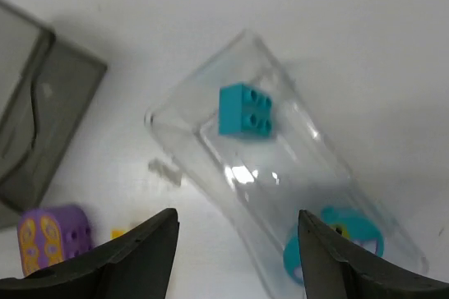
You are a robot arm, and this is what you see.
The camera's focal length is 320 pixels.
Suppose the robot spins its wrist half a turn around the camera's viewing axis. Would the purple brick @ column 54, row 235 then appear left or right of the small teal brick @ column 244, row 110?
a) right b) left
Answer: a)
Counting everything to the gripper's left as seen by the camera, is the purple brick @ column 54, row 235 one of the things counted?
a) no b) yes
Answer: b)
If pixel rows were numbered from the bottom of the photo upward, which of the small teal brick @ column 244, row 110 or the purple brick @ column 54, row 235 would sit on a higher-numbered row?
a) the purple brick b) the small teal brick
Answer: b)
